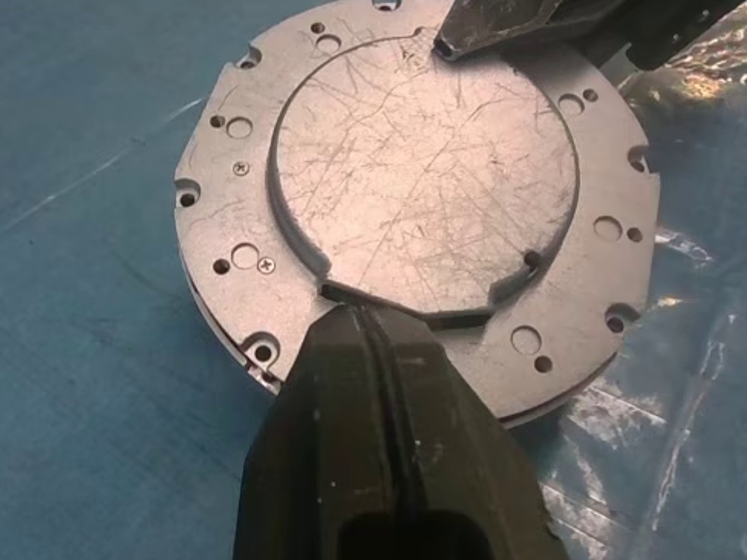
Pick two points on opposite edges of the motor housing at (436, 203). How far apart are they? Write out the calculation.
Real size: about 9.0 cm
Endpoints: (176, 168), (654, 233)
Apparent size = sqrt((654 - 176)^2 + (233 - 168)^2) = 482 px
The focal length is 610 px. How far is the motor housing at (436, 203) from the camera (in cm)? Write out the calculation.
Depth = focal length * real size / apparent size = 610 * 9.0 / 482 = 11.4 cm
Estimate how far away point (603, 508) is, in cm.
11.5
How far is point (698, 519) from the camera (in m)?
0.113
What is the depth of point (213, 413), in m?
0.135
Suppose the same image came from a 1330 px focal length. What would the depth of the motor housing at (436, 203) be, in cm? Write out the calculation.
Depth = focal length * real size / apparent size = 1330 * 9.0 / 482 = 24.8 cm
